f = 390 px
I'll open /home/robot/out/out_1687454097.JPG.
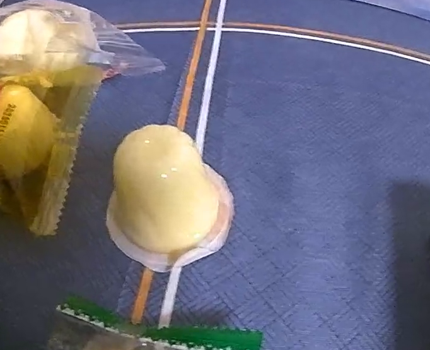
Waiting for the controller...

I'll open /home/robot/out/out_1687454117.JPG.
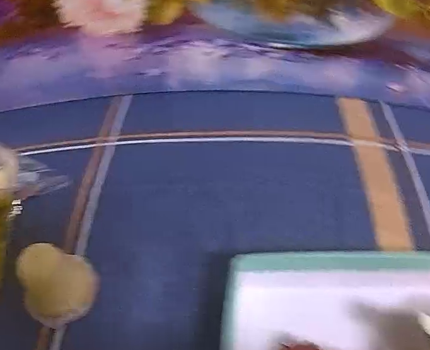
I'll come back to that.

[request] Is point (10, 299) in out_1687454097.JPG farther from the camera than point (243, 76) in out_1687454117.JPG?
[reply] no
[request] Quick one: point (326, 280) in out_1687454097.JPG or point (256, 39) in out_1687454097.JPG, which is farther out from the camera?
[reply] point (256, 39) in out_1687454097.JPG
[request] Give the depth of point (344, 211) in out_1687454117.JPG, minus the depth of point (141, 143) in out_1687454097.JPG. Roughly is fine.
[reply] 13 cm
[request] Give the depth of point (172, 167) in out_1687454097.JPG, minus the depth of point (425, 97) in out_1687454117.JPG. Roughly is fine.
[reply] -21 cm
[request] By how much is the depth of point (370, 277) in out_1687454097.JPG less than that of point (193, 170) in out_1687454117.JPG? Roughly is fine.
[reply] 15 cm
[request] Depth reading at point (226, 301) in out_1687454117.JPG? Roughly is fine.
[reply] 20 cm
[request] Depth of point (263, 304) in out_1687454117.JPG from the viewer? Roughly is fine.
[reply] 20 cm
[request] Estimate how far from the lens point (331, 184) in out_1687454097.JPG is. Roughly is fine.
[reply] 15 cm
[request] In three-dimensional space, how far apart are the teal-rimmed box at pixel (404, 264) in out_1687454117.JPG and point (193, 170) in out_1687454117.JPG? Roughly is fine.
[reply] 15 cm
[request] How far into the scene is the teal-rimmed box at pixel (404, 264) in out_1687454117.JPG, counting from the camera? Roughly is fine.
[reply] 19 cm
